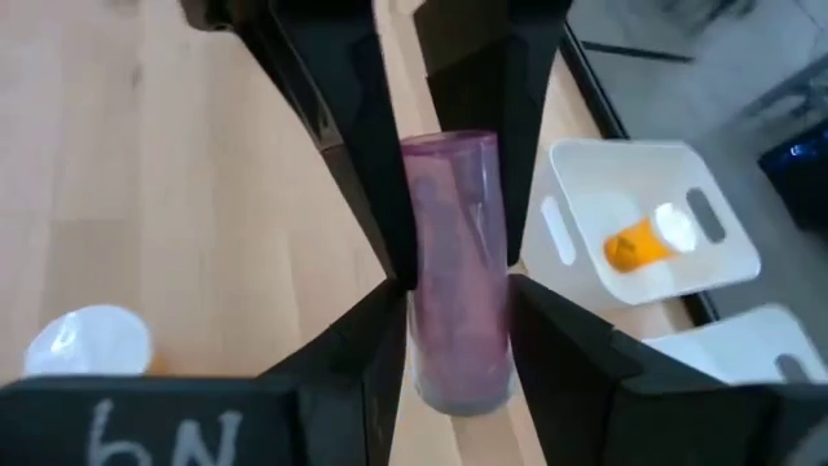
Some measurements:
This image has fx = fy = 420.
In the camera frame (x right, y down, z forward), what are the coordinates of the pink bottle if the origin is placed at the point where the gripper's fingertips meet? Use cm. (0.1, 1.2, -1.6)
